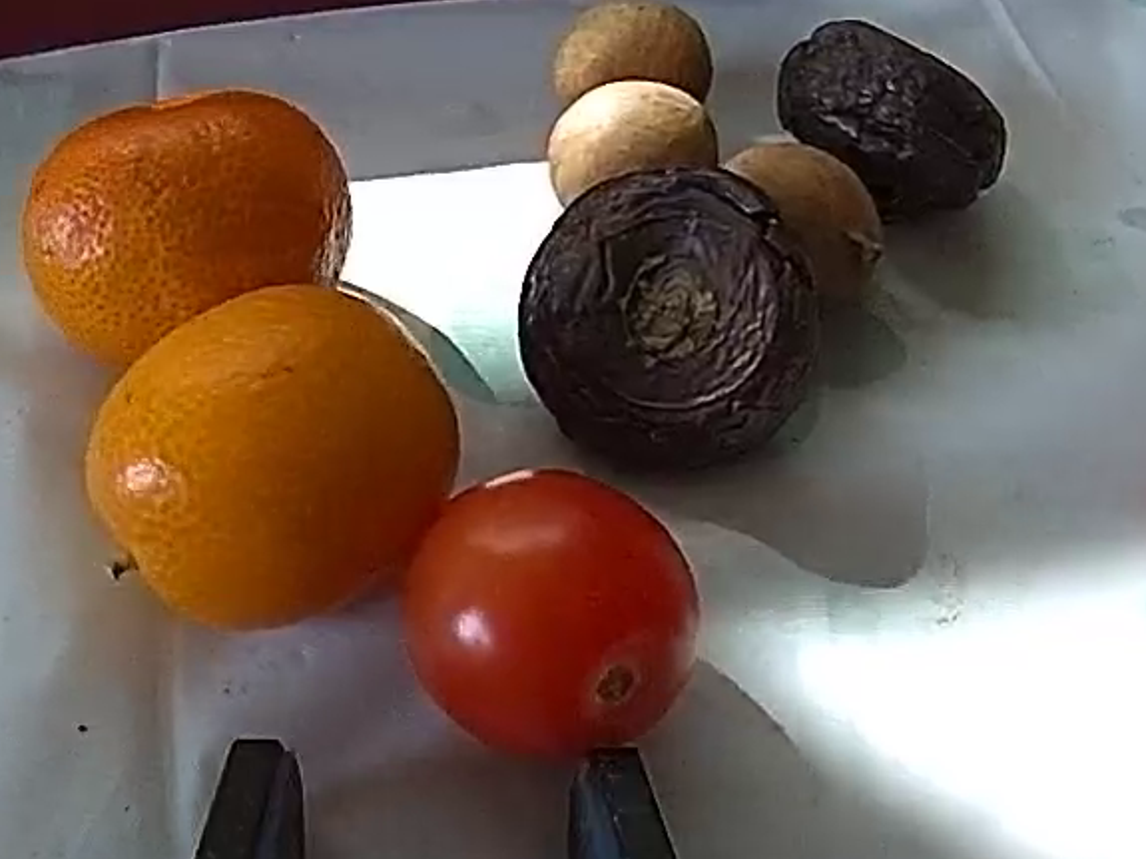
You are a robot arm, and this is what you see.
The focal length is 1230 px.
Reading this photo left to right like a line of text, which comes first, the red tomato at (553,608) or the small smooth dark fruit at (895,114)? The red tomato.
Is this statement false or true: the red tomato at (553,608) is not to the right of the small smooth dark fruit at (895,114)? True.
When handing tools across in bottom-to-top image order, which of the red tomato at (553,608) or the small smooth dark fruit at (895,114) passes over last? The small smooth dark fruit.
